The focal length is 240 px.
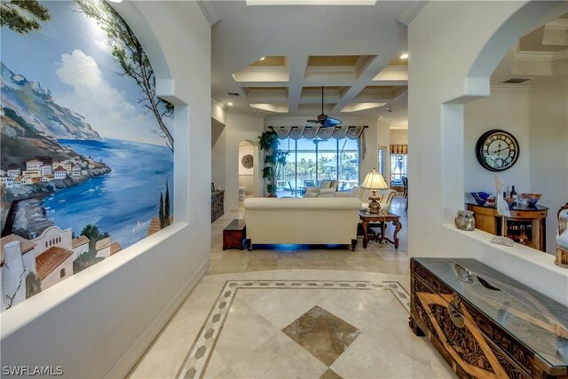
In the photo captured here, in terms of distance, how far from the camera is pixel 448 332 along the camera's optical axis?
4.90 ft

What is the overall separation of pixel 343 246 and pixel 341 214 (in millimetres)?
688

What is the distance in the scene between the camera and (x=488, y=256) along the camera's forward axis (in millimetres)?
1775

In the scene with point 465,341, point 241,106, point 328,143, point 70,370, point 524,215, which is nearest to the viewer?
point 70,370

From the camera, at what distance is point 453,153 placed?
230 centimetres

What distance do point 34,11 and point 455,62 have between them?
292 cm

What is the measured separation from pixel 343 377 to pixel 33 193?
79.4 inches

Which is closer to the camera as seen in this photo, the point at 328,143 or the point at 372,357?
the point at 372,357

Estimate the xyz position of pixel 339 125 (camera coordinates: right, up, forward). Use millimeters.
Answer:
(2080, 2396, 8930)

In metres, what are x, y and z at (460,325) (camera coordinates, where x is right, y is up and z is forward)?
(1.03, -0.80, 1.40)

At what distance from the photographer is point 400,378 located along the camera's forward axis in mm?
1513

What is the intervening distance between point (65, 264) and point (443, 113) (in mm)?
3115

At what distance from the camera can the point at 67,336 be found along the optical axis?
1133 millimetres

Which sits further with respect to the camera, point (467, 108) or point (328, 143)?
point (328, 143)

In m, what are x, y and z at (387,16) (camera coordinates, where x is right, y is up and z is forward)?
(1.32, 2.21, 3.04)

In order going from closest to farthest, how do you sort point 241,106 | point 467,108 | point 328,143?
1. point 467,108
2. point 241,106
3. point 328,143

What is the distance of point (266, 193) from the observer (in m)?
8.84

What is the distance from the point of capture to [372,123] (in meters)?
8.90

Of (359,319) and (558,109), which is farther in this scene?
(558,109)

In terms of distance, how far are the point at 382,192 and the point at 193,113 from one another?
7960 millimetres

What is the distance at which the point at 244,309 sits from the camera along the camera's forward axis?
229cm

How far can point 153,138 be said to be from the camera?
6.88ft

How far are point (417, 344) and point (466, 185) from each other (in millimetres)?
3807
